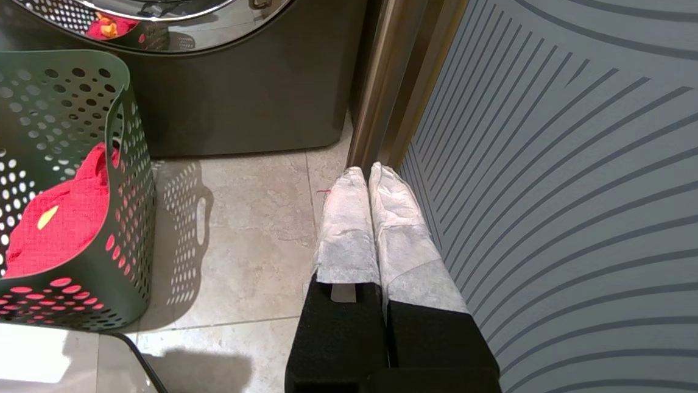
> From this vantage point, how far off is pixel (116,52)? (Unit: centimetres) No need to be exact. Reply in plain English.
The z-distance from the camera to pixel (116,52) is 61cm.
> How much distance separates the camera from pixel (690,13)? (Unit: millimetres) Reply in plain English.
The camera sees pixel (690,13) at a depth of 163mm.
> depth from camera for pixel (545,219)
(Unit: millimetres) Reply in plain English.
The estimated depth of pixel (545,219) from the camera is 251mm.
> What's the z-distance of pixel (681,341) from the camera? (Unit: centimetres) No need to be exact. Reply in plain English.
The range from the camera to pixel (681,341) is 18cm.
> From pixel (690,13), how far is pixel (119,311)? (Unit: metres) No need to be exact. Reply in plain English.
In the real scene, pixel (690,13) and pixel (119,311) are separated by 0.68m, point to point.
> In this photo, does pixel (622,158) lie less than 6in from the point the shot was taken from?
No
